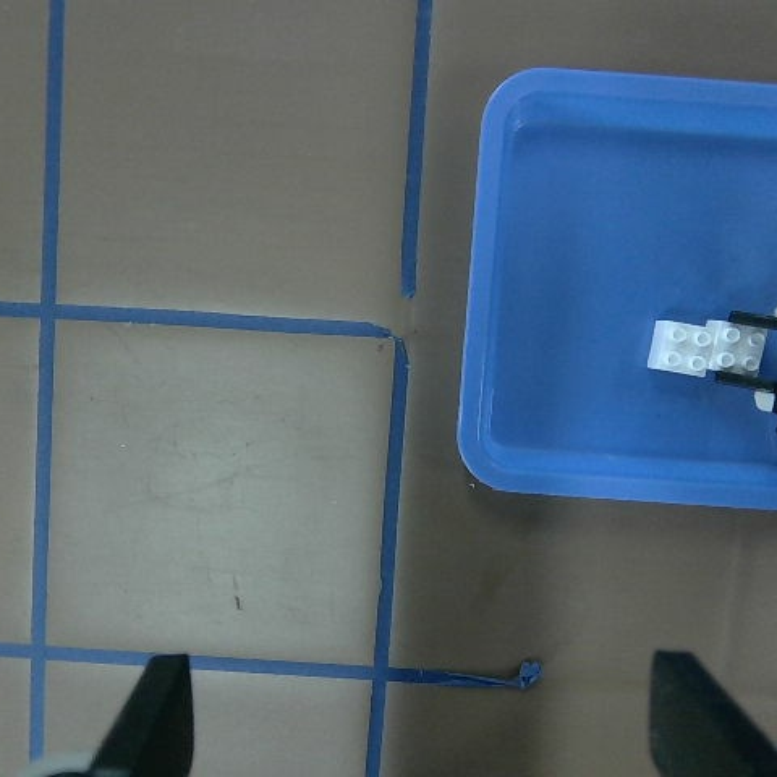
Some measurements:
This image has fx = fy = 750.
Q: In image space from the wrist cam, does the gripper go up or down toward the tray near (622, 195)?
A: up
Q: In image space from the wrist cam, does the gripper go up or down toward the blocks near (711, 343)?
A: up
Q: fingertips to the tray near (622, 195), forward component along the tool axis only? Give it in centimetres. No need to be exact. Just the number.
A: 36
